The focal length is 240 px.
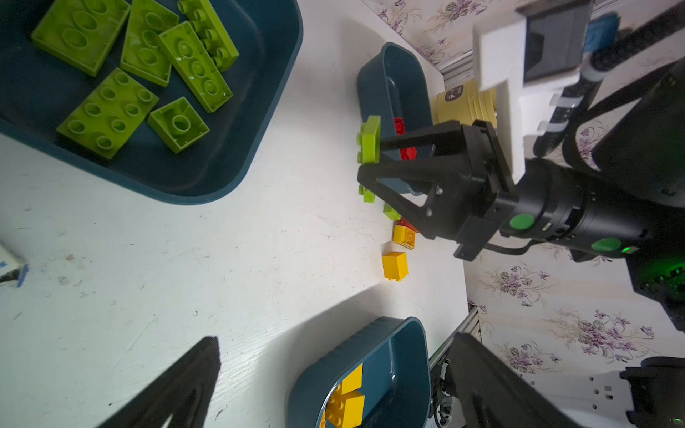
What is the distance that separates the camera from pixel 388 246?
0.456 meters

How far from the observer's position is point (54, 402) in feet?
0.531

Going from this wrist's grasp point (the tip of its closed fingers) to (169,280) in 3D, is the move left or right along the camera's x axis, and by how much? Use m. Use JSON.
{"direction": "left", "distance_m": 0.148}

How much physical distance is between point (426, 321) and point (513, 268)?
1.296 feet

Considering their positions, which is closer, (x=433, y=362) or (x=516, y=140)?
(x=516, y=140)

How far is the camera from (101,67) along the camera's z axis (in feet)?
0.620

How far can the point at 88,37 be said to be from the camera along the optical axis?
178 mm

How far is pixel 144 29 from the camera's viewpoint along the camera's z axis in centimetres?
20.2

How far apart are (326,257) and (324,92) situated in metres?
0.233

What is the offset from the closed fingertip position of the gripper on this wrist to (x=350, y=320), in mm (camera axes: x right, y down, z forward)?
(20, 106, 275)

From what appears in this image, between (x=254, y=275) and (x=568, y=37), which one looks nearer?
(x=568, y=37)

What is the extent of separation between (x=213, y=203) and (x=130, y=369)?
0.462ft

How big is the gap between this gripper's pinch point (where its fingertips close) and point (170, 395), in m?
0.053

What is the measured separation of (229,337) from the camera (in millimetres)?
244

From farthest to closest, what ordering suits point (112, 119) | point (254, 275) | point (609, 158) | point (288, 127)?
point (288, 127), point (254, 275), point (112, 119), point (609, 158)

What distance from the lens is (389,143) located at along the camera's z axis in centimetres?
20.2

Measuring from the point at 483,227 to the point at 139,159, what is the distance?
0.270m

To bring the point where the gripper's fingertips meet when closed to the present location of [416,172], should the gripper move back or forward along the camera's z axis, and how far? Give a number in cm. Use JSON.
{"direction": "forward", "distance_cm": 7.8}

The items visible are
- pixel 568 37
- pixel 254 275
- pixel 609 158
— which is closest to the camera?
pixel 568 37

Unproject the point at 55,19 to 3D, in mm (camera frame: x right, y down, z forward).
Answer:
(-195, -124, 165)

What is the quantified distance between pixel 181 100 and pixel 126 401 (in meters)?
0.230

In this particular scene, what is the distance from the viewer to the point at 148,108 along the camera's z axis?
0.201 metres

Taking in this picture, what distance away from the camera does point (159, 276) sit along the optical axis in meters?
0.207

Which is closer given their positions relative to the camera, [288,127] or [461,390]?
[461,390]

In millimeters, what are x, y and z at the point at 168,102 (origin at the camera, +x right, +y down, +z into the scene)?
(-156, -93, 221)

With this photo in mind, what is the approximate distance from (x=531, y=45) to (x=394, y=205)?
0.120 metres

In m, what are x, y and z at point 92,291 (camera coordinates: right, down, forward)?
(-0.183, 0.056, 0.178)
